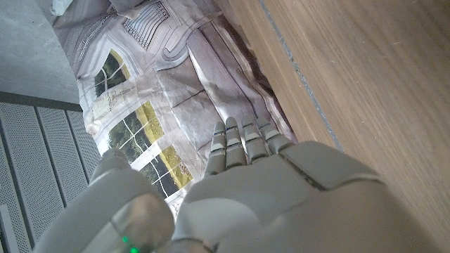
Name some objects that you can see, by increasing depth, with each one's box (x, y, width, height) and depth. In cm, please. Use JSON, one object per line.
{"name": "grey perforated panel", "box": [124, 1, 46, 48], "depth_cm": 65.0}
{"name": "grey perforated panel", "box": [37, 108, 50, 97], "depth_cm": 117.2}
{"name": "grey perforated panel", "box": [67, 111, 34, 69], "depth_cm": 132.8}

